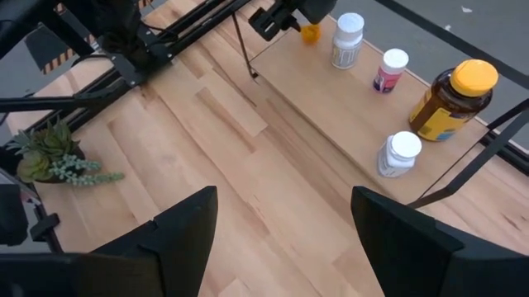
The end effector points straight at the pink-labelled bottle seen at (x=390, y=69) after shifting 195 millimetres to the right and 25 millimetres up.
